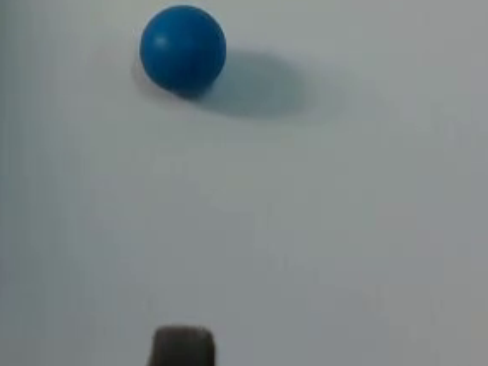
Input: 0.02 meters of clearance, enough for the small blue ball @ (182, 46)? (yes/no)
Output: No.
Input: What's the distance to the small blue ball @ (182, 46) from the camera position (m)?
Output: 0.498 meters.
